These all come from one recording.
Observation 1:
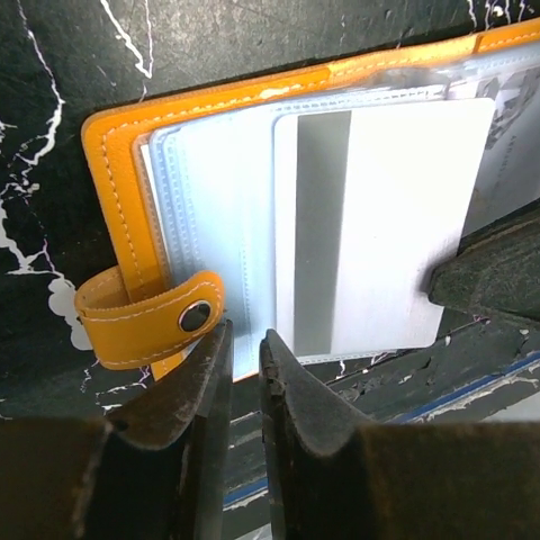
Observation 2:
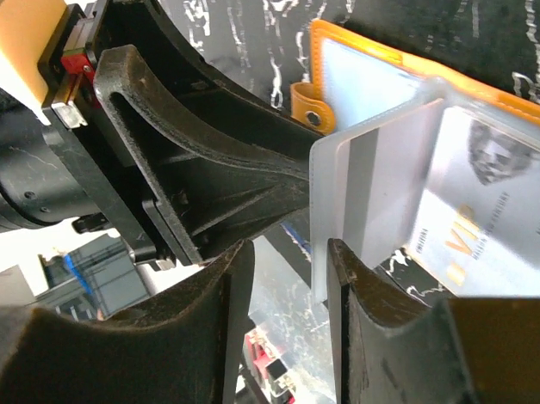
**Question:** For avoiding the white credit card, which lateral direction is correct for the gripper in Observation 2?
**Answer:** left

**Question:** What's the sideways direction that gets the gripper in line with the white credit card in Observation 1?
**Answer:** right

